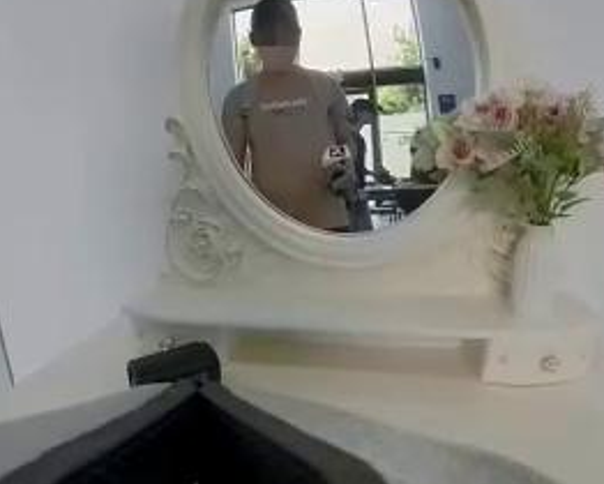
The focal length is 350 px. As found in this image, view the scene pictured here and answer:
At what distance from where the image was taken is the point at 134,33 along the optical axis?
543 mm

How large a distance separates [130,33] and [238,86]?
9.99 inches

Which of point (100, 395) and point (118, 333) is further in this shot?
point (118, 333)

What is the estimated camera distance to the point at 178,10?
525 mm

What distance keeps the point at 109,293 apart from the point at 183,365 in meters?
0.369

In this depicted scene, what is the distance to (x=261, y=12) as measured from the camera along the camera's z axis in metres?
0.530

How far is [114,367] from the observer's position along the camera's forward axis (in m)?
0.497

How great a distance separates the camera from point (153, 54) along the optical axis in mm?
548

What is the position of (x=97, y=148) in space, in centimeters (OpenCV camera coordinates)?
(-40.6, -19.1, 60.6)

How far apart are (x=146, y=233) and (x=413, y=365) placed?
20.61 inches

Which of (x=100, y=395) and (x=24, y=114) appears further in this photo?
(x=24, y=114)

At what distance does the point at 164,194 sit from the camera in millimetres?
605

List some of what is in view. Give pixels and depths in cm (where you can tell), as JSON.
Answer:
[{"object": "mirror", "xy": [335, 86]}, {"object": "flowers", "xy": [522, 155], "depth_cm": 39.9}]

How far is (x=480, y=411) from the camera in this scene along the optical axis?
430mm

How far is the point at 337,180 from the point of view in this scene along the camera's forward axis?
1.907ft

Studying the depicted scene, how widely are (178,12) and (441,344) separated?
0.729m

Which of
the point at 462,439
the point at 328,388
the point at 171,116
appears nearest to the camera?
the point at 462,439

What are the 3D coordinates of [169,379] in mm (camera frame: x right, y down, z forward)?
(-158, 176, 403)
